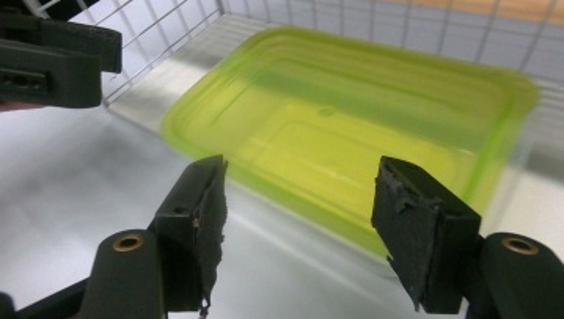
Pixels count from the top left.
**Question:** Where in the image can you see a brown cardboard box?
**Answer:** I don't see any brown cardboard box in this image.

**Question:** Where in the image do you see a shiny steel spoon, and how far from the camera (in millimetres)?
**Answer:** I don't see any shiny steel spoon in this image.

